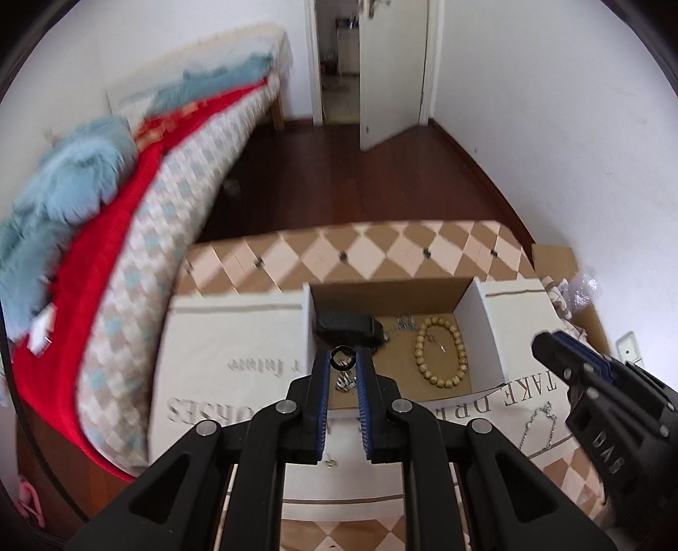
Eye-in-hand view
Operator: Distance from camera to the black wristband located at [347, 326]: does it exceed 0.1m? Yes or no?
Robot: yes
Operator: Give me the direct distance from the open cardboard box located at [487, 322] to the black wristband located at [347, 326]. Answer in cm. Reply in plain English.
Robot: The 3D distance between the open cardboard box located at [487, 322] and the black wristband located at [347, 326] comes to 14.0cm.
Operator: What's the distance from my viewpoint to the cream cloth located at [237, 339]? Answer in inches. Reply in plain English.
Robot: The range from the camera to the cream cloth located at [237, 339] is 11.6in.
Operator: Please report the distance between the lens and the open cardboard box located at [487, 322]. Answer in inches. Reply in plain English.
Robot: In camera coordinates, the open cardboard box located at [487, 322] has a depth of 8.9in.
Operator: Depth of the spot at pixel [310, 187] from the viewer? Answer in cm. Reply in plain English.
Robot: The estimated depth of the spot at pixel [310, 187] from the camera is 124.2cm.
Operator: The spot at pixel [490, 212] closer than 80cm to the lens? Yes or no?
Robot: no
